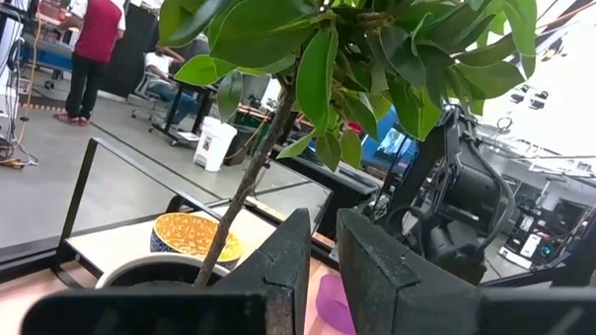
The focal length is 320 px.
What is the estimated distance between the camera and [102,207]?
8.168ft

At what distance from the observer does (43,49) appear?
3530 millimetres

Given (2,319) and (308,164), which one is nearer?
(2,319)

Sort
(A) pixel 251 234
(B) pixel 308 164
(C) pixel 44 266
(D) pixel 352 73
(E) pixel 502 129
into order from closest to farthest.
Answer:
(D) pixel 352 73, (C) pixel 44 266, (A) pixel 251 234, (B) pixel 308 164, (E) pixel 502 129

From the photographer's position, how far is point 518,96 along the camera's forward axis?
447.7cm

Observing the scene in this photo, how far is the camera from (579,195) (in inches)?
167.95

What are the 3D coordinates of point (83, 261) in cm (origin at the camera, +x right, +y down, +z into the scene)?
(-26.4, 11.5, 38.6)

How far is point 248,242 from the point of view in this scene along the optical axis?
0.625 m

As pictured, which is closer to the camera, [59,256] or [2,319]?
[2,319]

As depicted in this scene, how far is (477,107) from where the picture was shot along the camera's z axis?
18.8 cm

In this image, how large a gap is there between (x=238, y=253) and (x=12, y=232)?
2102 millimetres

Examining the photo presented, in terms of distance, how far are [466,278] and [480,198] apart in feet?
0.351

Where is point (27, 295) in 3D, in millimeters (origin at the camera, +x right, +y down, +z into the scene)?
(-306, 145, 354)

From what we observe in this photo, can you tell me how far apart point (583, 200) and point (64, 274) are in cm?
564.1

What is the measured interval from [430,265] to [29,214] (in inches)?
104.04

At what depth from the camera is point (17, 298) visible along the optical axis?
346 mm

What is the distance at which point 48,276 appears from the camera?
386 mm

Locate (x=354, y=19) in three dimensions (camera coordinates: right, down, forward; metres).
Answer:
(0.028, -0.072, 0.155)

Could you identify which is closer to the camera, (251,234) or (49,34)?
(251,234)

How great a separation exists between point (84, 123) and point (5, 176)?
1893 millimetres

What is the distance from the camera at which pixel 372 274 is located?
71mm

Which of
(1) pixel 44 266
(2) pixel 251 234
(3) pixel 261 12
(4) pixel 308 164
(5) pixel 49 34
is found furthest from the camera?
(5) pixel 49 34
